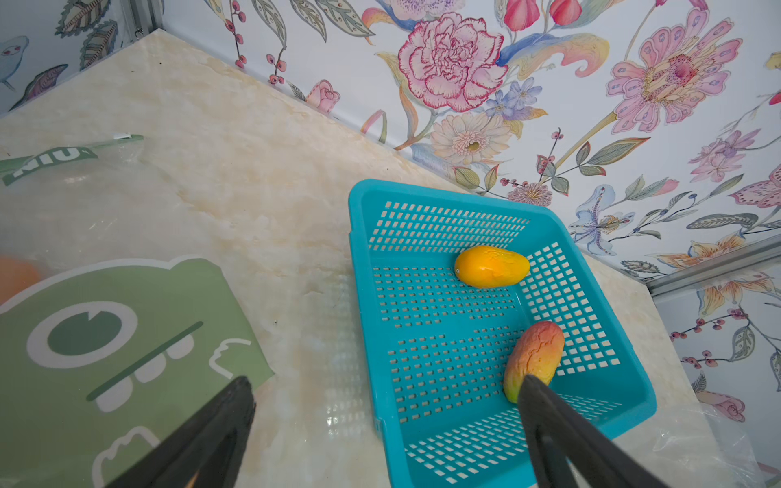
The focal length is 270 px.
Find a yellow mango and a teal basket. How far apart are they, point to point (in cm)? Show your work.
Yellow mango: pixel (489, 266), depth ≈ 37.3 cm
Teal basket: pixel (443, 329), depth ≈ 35.5 cm
Gap in the image plane ≈ 9.9 cm
Depth gap = 37.3 - 35.5 = 1.8 cm
Total distance = √(gap in the image plane² + depth gap²) = √(9.9² + 1.8²) = 10.1 cm
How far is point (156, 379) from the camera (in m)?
0.157
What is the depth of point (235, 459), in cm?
8.5
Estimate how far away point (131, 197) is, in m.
0.277
